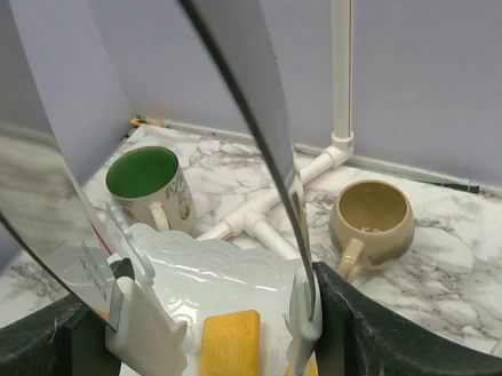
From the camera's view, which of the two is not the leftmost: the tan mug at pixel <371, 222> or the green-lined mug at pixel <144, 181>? the tan mug
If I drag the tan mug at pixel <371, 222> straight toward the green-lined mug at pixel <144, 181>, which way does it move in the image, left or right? left
